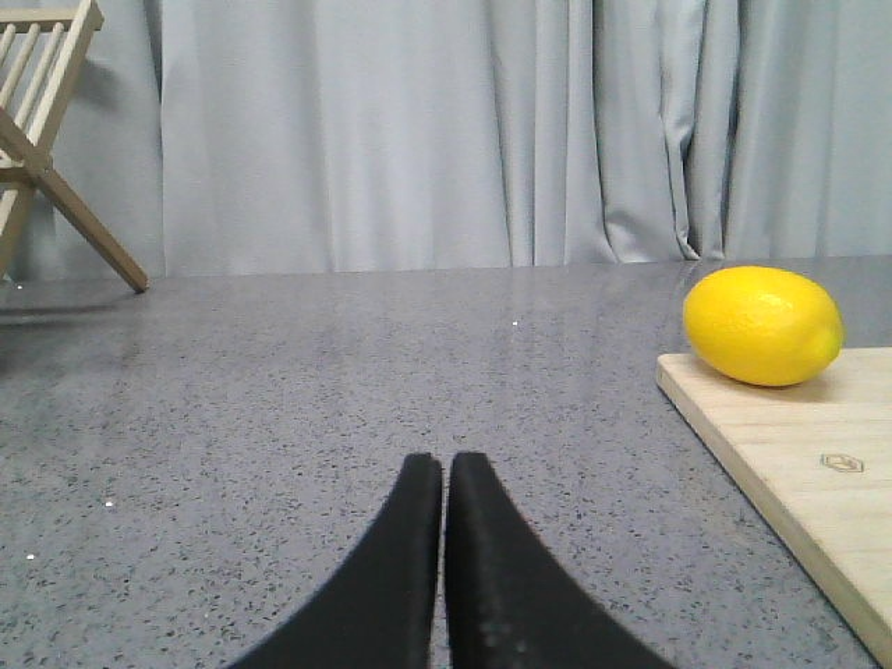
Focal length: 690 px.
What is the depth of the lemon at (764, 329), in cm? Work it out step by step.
Physical size ~ 6.6 cm
Opposite edges: (764, 266), (764, 386)
Size in the image = 386 - 266 = 120 px
Depth = focal length * physical size / size in the image = 690 * 6.6 / 120 = 38.0 cm
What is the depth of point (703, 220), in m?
0.742
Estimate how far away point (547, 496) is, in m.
0.318
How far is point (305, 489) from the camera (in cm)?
33.1
